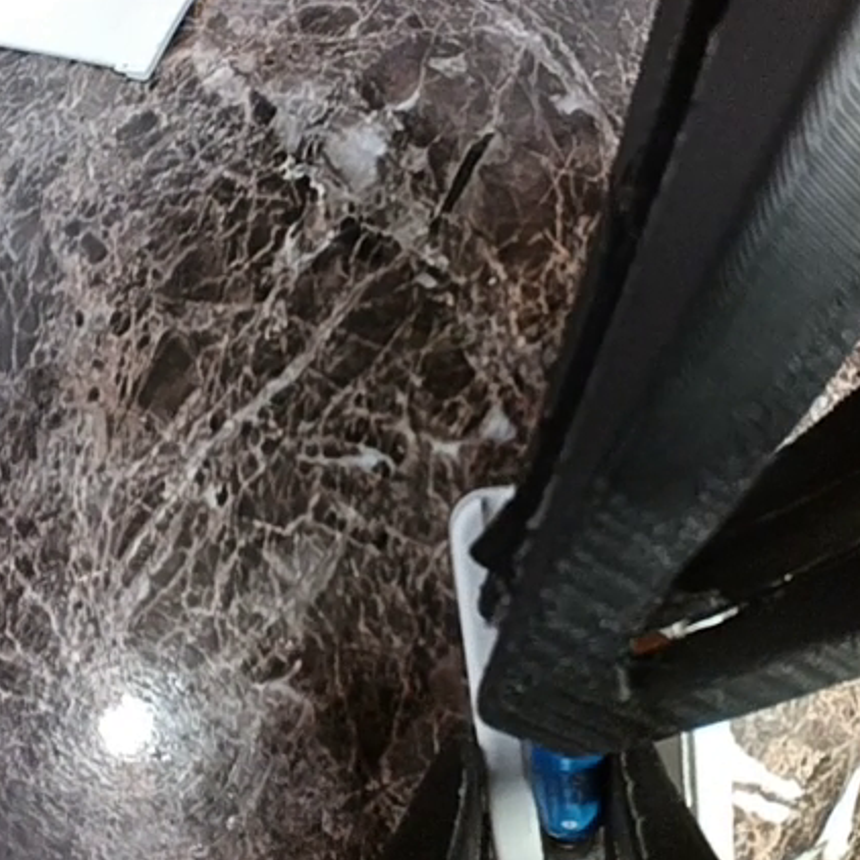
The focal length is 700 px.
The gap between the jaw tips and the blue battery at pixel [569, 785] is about 1.1 centimetres.
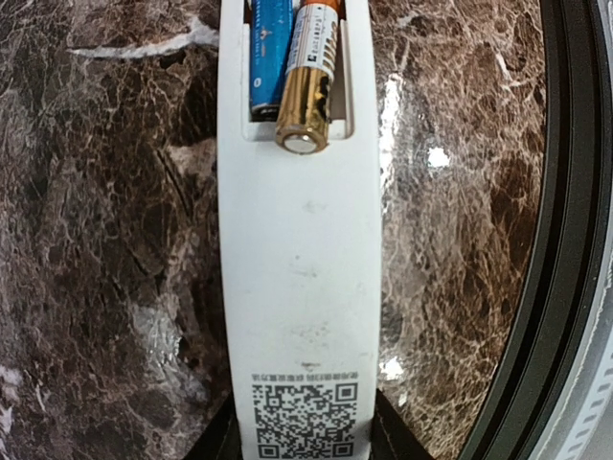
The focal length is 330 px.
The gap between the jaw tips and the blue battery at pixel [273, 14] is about 10.8 centimetres.
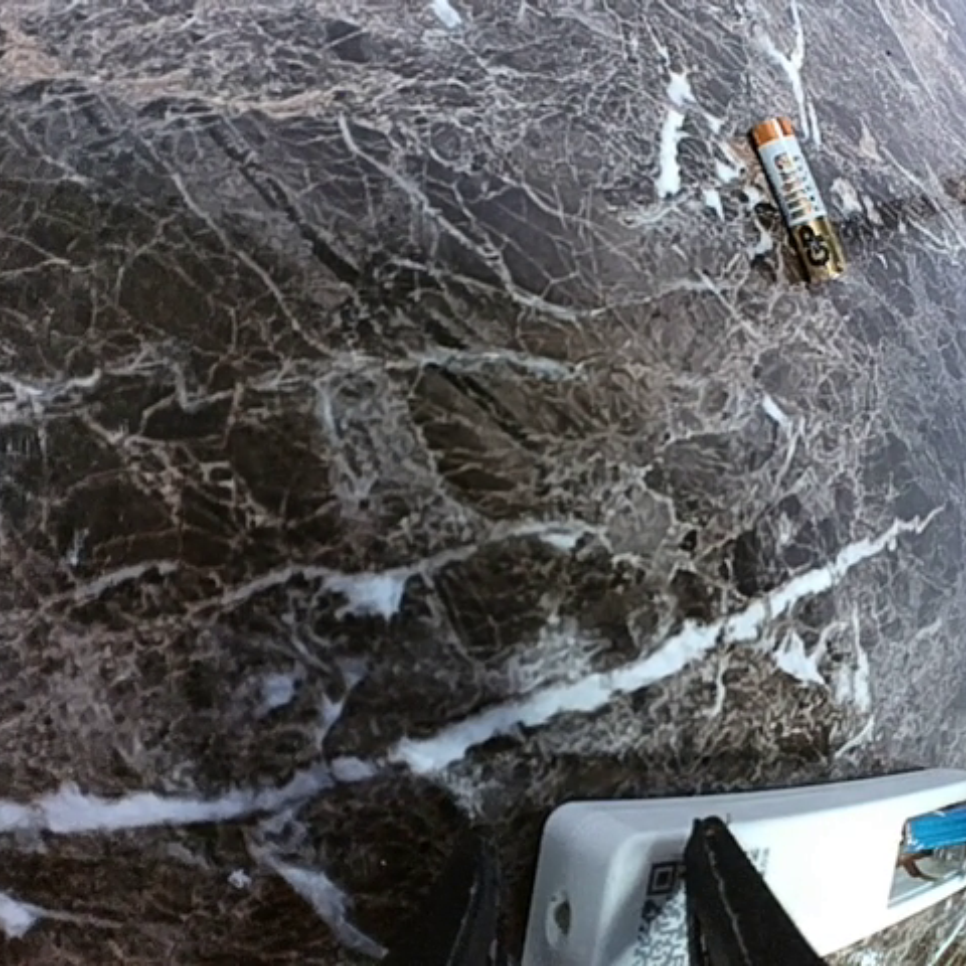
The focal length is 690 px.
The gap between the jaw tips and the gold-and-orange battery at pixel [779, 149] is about 15.3 centimetres.
